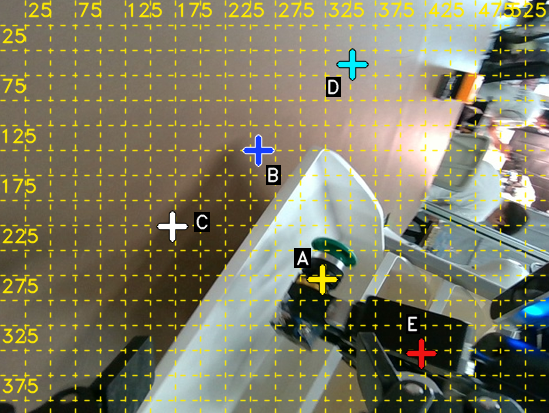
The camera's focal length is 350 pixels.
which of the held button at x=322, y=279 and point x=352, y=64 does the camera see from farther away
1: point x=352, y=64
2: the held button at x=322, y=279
1
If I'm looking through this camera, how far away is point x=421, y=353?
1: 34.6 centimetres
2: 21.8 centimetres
2
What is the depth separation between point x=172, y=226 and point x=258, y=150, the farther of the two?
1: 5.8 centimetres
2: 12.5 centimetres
1
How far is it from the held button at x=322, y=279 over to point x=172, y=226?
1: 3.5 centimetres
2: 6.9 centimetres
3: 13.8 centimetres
3
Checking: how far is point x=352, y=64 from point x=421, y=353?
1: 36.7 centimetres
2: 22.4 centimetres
1
